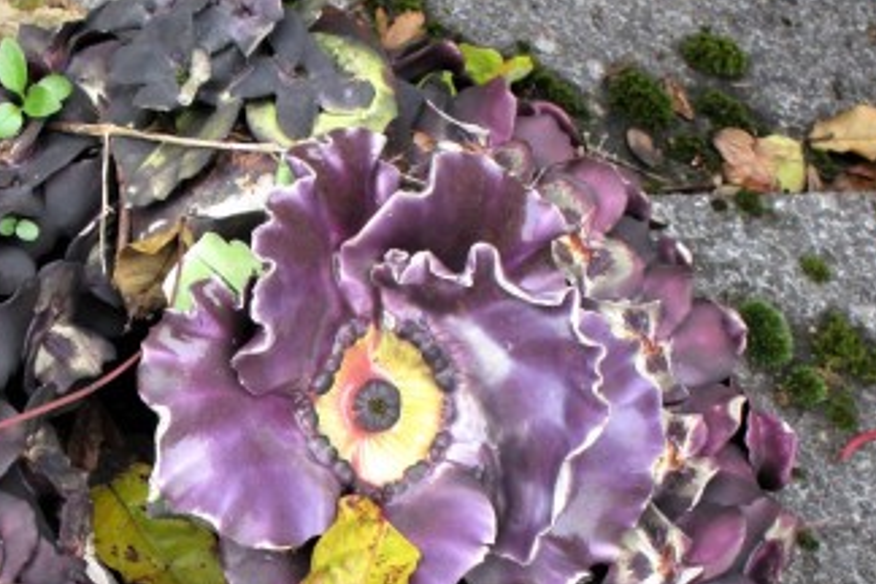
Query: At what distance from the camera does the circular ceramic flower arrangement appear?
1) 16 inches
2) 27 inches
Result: 2) 27 inches
